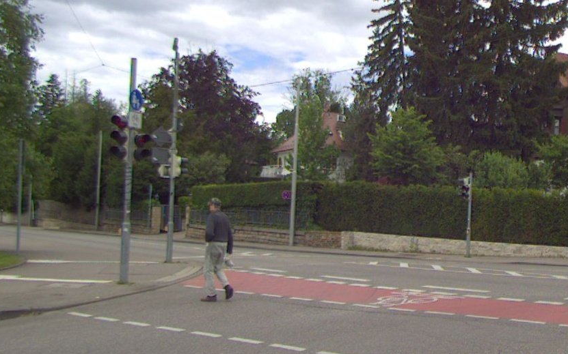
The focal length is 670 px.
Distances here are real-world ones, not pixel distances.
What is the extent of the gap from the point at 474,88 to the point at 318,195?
13.3 meters

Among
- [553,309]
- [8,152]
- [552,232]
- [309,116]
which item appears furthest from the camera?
[309,116]

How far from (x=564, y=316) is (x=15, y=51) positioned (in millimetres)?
19446

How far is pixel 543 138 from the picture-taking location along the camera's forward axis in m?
40.3

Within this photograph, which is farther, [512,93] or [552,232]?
[512,93]

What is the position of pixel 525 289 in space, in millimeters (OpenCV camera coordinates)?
(4309, 1941, 11496)

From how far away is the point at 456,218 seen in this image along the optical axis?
2914 centimetres

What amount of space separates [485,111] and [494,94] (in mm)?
1166

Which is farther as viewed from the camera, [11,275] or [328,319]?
[11,275]

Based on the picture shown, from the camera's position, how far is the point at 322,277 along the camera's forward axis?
1388cm

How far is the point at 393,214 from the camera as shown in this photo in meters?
31.5

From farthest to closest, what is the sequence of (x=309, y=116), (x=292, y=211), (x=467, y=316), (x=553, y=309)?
(x=309, y=116) → (x=292, y=211) → (x=553, y=309) → (x=467, y=316)

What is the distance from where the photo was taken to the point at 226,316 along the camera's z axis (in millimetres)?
9415

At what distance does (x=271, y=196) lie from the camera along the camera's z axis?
37.0 meters

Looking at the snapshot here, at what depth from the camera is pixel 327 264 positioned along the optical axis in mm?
17236

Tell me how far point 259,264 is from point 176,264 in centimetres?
208

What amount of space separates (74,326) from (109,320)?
1.38 ft

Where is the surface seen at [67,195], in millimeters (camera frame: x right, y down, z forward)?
(-20444, 1816, 69835)

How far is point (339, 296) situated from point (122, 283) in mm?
4282

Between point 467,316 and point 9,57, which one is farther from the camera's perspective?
point 9,57

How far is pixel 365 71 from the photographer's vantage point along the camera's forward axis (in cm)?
6002

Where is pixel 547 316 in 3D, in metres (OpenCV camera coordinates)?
(3.54, 1.81, 8.59)

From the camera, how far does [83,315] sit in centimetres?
977
